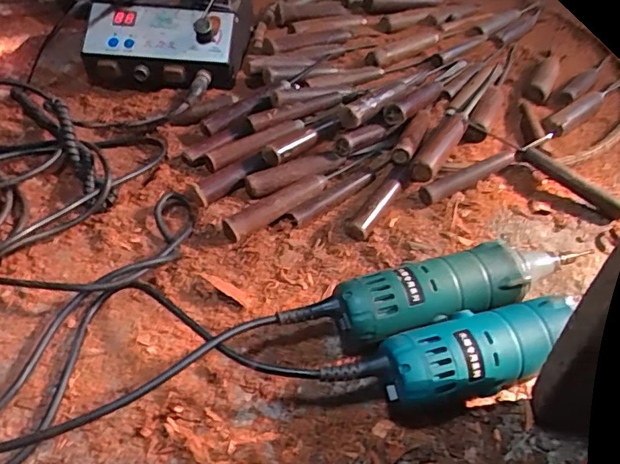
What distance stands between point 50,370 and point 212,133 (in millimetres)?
285

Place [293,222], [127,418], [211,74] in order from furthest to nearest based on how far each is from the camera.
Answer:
[211,74] → [293,222] → [127,418]

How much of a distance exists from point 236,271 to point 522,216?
28.9 centimetres

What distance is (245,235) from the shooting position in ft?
1.528

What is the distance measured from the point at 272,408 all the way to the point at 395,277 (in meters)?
0.131

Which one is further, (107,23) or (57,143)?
(107,23)

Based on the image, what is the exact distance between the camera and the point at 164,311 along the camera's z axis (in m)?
0.415

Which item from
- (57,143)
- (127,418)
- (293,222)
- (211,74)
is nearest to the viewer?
(127,418)

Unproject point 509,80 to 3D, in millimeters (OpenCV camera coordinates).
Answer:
(270, -206, 697)

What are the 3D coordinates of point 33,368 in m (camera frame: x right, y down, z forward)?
(-0.203, 0.100, 0.378)

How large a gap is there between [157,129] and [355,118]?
0.704 ft

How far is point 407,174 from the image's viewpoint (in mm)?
522

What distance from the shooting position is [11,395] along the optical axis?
365 mm

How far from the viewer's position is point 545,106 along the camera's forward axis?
65.0 centimetres

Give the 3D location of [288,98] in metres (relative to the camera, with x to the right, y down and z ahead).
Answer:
(-0.024, -0.151, 0.580)

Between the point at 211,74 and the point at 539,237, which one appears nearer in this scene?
the point at 539,237

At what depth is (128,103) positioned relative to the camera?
1.955 feet

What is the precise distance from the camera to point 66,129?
51.7cm

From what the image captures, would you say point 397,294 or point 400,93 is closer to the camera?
point 397,294

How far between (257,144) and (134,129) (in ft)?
0.456

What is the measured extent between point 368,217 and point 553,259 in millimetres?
162

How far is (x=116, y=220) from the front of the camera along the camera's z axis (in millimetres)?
477

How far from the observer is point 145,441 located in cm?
34.6
